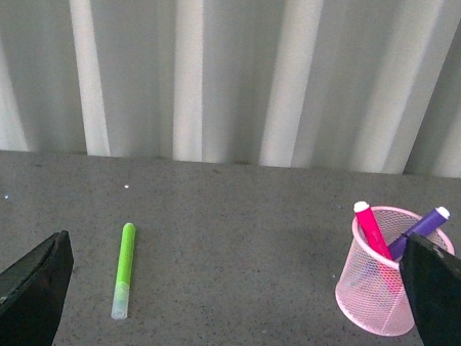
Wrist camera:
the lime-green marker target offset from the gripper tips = 8.6 centimetres to the left, 25.7 centimetres down and 24.5 centimetres forward
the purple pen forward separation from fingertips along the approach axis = 23.1 centimetres
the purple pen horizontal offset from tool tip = 22.2 centimetres to the right
